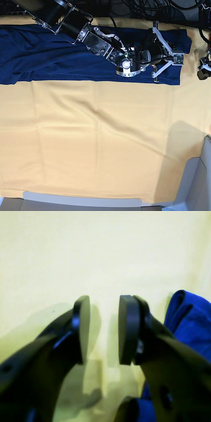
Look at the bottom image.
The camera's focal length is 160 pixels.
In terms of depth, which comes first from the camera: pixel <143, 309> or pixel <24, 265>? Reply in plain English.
In the depth comparison of pixel <143, 309> and pixel <24, 265>, the closer one is pixel <143, 309>.
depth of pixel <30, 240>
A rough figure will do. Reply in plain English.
The z-distance from the camera to pixel <30, 240> is 123 mm.
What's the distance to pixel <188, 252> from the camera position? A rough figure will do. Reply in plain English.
Pixel <188, 252> sits 167 mm from the camera.
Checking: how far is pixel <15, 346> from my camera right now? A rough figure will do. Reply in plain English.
In camera coordinates, pixel <15, 346> has a depth of 120 mm.
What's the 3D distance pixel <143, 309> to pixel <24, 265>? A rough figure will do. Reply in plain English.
The direct distance between pixel <143, 309> and pixel <24, 265> works out to 95 mm.
